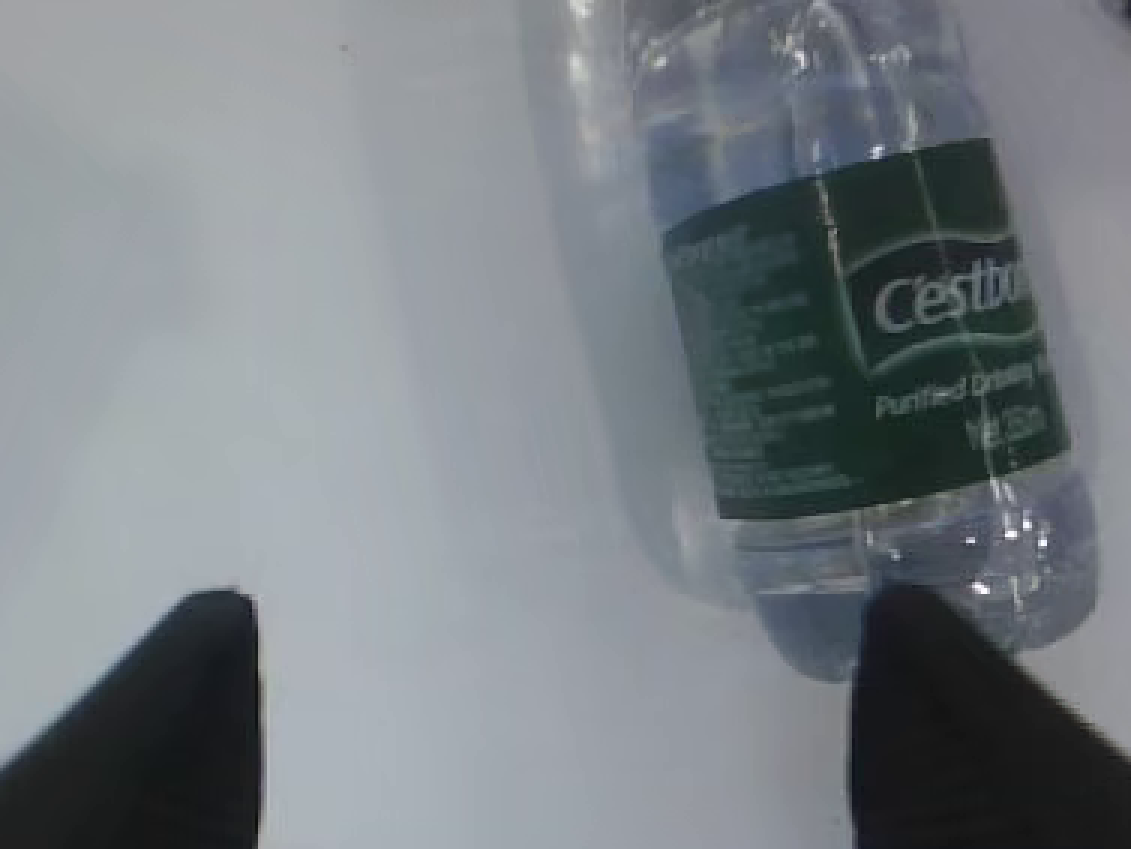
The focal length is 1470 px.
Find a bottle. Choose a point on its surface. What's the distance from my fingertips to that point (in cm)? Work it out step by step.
Where the fingertips would meet: at (557, 693), depth ≈ 12.0 cm
Bottle: at (883, 430), depth ≈ 23.2 cm
Ahead = object depth − fingertip depth = 23.2 − 12.0 = 11.2 cm
Right of the fingertips ≈ 5.3 cm
Down from the fingertips ≈ -1.2 cm
Total distance = √(ahead² + right² + down²) = √(11.2² + 5.3² + (-1.2)²) = 12.4 cm
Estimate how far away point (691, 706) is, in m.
0.29
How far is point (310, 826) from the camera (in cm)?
28.5
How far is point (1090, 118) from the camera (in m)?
0.29
